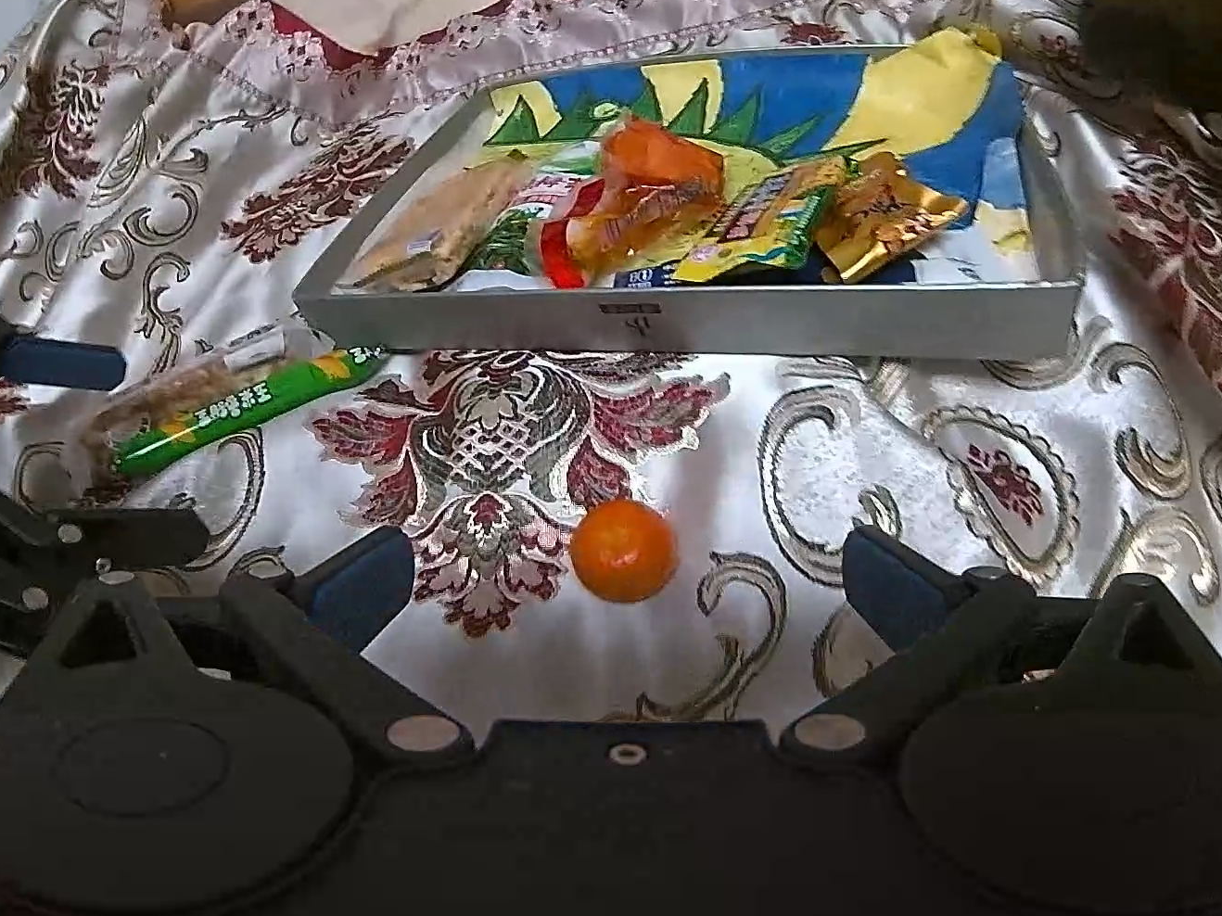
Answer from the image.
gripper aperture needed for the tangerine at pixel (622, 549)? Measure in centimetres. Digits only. 3.5
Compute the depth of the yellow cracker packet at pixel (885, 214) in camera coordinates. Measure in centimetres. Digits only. 26.2
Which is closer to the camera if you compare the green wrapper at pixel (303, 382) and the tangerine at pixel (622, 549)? tangerine
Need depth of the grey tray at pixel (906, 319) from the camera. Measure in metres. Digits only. 0.233
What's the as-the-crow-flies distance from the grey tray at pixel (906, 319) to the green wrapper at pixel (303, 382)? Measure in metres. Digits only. 0.260
